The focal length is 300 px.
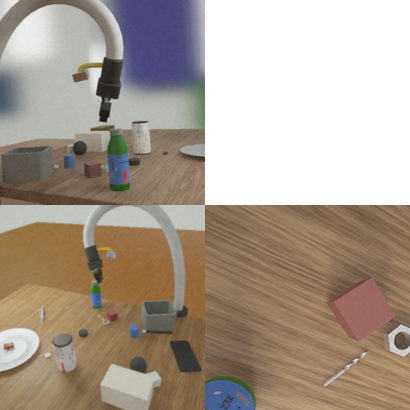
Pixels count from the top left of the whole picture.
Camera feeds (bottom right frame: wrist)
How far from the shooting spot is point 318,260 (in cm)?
26.6

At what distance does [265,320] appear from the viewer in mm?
262

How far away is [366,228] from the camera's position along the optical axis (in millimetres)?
269

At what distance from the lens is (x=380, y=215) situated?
27.0cm

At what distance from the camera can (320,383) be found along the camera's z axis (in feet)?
0.871

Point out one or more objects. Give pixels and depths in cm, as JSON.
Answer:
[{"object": "nut", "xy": [407, 342], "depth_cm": 26.6}, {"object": "block", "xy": [361, 309], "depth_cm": 23.2}]

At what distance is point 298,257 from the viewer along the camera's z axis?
0.264 meters

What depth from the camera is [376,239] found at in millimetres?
270
